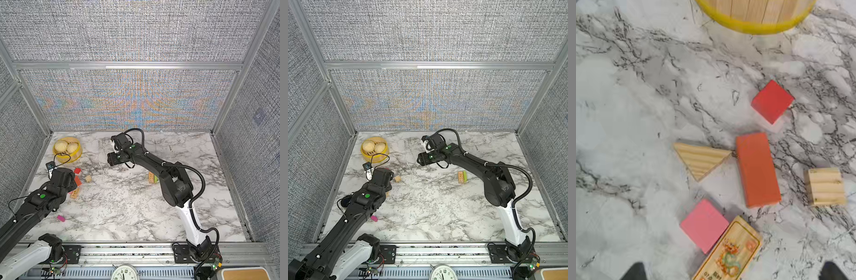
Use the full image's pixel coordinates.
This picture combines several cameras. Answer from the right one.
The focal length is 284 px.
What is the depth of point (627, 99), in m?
0.283
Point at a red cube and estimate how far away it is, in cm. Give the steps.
Pixel: (772, 101)
Opposite edges: (760, 114), (783, 89)
Size in the image = sqrt((783 - 760)^2 + (114 - 89)^2) = 34 px
Real size ≈ 3.4 cm
Distance = focal length * real size / size in the image = 284 * 3.4 / 34 = 28.4 cm
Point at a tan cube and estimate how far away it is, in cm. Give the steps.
Pixel: (825, 186)
Opposite edges: (806, 188), (844, 185)
Size in the image = sqrt((844 - 806)^2 + (188 - 185)^2) = 38 px
Real size ≈ 3.4 cm
Distance = focal length * real size / size in the image = 284 * 3.4 / 38 = 25.4 cm
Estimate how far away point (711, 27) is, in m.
0.326
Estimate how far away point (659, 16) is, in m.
0.325
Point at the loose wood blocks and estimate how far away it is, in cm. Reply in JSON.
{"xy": [757, 169], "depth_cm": 25.4}
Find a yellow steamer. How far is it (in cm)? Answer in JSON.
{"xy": [753, 4], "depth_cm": 28.9}
